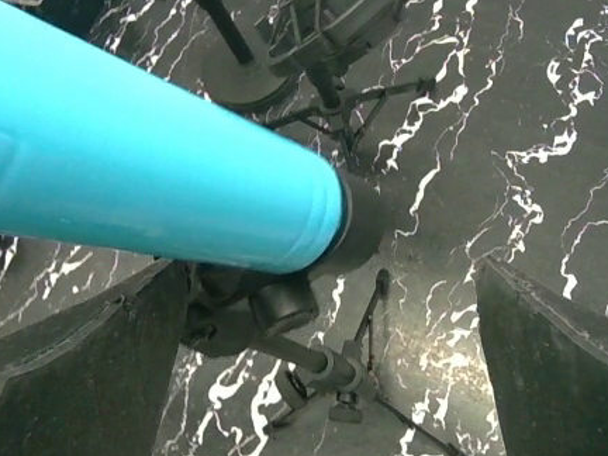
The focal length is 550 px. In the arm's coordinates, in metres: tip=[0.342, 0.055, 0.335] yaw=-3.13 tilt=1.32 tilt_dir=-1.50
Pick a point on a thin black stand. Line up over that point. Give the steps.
Thin black stand: at (327, 372)
Going straight down, the gripper lands at: (330, 268)
Offset right in the image ≈ -0.047 m
Offset up in the image ≈ 0.001 m
Image right, in the arm's axes = (cos(yaw), sin(yaw)) = (cos(-3.13), sin(-3.13)) = (-1.000, -0.012)
Image up, in the arm's axes = (-sin(yaw), cos(yaw)) = (0.012, -1.000)
Move = offset right × image right + offset up × image up = -0.047 × (-1.000, -0.012) + 0.001 × (0.012, -1.000) = (0.047, 0.000) m
New position = tip + move = (0.342, 0.055) + (0.047, 0.000) = (0.389, 0.055) m
Length of the move = √(0.047² + 0.000²) = 0.047 m
Already lined up (within 0.02 m)? 0.047 ≥ 0.02, so no
